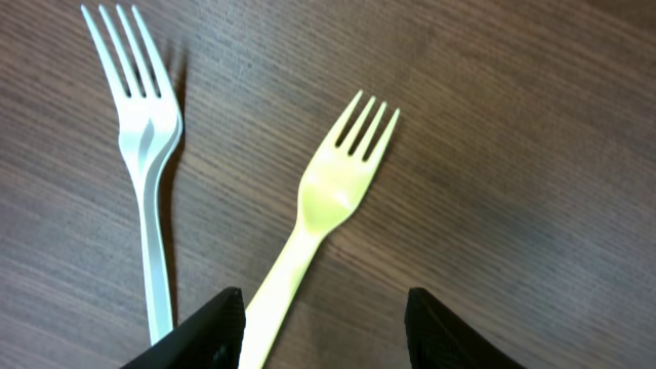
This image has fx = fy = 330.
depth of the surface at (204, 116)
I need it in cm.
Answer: 14.0 cm
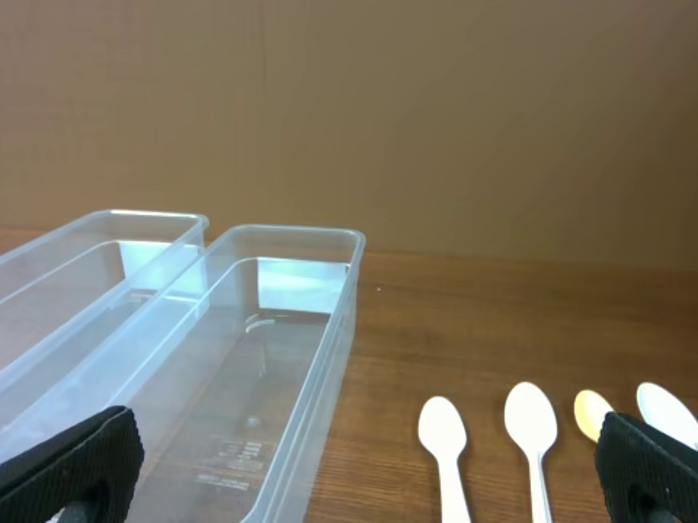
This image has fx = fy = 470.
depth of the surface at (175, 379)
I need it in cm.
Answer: 40.2 cm
